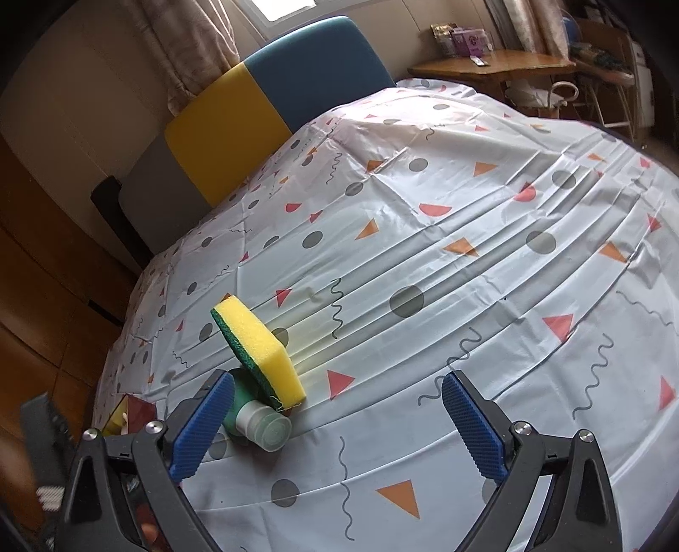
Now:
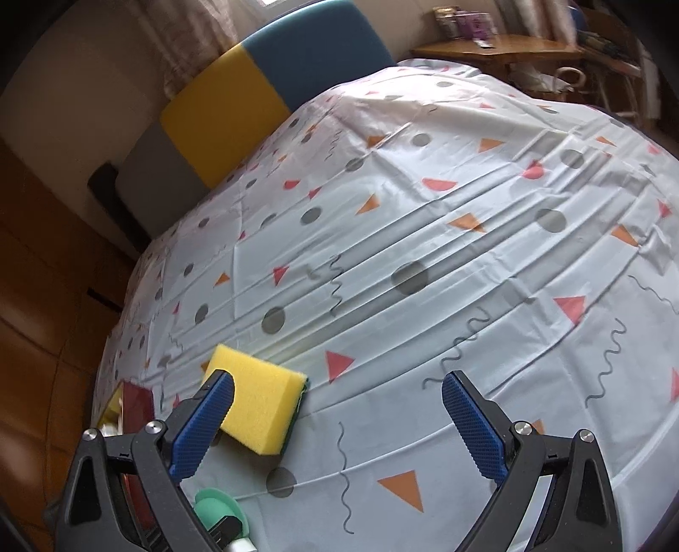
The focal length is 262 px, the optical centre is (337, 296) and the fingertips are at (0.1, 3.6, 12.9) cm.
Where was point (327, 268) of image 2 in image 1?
[328, 291]
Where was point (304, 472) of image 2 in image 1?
[307, 483]
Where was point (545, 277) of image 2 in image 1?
[535, 297]
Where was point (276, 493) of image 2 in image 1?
[279, 502]
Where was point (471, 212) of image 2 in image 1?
[465, 236]
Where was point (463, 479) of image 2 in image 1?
[455, 488]
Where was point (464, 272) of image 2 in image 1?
[457, 296]
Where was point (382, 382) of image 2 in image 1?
[380, 399]
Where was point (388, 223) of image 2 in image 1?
[386, 248]
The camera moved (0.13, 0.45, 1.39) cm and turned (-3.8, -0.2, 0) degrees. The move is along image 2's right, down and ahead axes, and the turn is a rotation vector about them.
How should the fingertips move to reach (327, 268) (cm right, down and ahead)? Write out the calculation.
Same point in image 1: (328, 291)
Lens distortion: small
Corrected for the turn = (328, 291) rotated by (3.8, 0.2, 0) degrees = (329, 274)
Shift in y = 274 − 268 = 6 px, too small to triangulate
Estimated depth ≈ 25.1 cm
Right of the camera = (x − centre x) × depth ÷ focal length = (327 − 337) × 25.1 ÷ 262 = -1.0 cm
Down from the camera = (y − centre y) × depth ÷ focal length = (268 − 296) × 25.1 ÷ 262 = -2.7 cm
Offset = (right, down, depth) − fingertips = (-1.0, -2.7, 25.1) − (0.1, 3.6, 12.9) = (-1.1, -6.3, 12.2) cm
Between the fingers? no
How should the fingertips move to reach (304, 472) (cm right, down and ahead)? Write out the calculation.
Same point in image 1: (307, 483)
Lens distortion: too large to triangulate
Estimated depth ≈ 16.0 cm
Right of the camera ≈ -2.4 cm
Down from the camera ≈ 13.0 cm
Offset = (right, down, depth) − fingertips = (-2.4, 13.0, 16.0) − (0.1, 3.6, 12.9) = (-2.5, 9.4, 3.1) cm
Between the fingers? no
